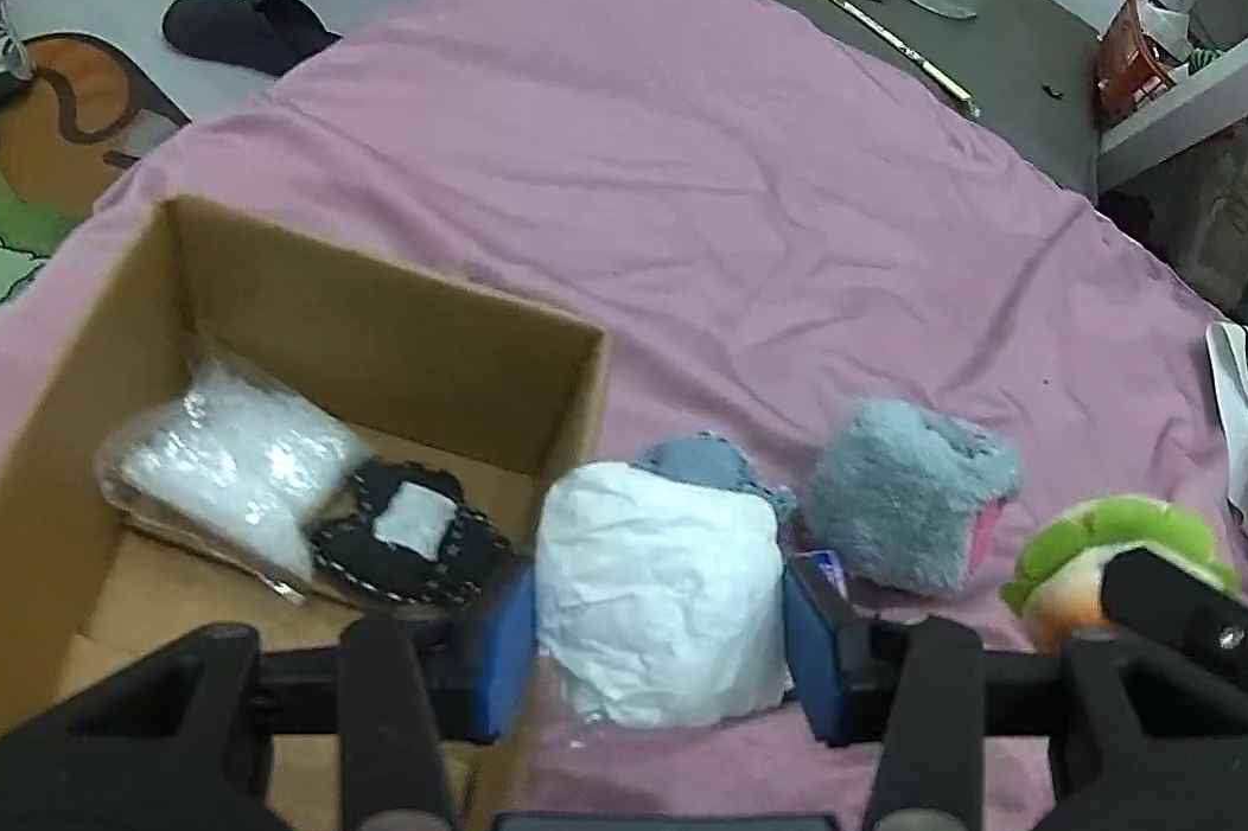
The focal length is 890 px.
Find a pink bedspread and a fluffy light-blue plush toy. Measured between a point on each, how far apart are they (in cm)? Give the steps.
Pink bedspread: at (590, 125), depth ≈ 45.6 cm
Fluffy light-blue plush toy: at (906, 488), depth ≈ 30.6 cm
Difference across the image ≈ 21.3 cm
Depth difference = 45.6 − 30.6 = 15.0 cm
Straight-line distance = √(difference across the image² + depth difference²) = √(21.3² + 15.0²) = 26.1 cm
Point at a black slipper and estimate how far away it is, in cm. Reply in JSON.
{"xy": [267, 29], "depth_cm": 99.9}
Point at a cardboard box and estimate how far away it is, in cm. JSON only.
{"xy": [471, 382], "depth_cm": 28.9}
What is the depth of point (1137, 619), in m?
0.177
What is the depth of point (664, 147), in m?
0.464
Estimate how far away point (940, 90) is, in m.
0.661
